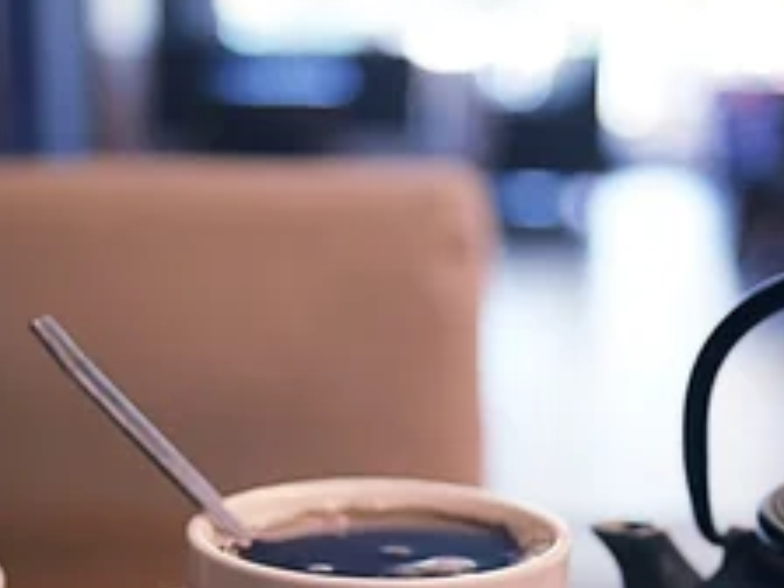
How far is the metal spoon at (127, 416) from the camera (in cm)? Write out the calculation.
Edges: (32, 319), (248, 544)
Real size parallel to the image plane ≈ 10.7 cm
Size in pixels = sqrt((248 - 32)^2 + (544 - 319)^2) = 312 px
Focal length ≈ 1750 px
Depth = focal length * real size / size in pixels = 1750 * 10.7 / 312 = 60.0 cm
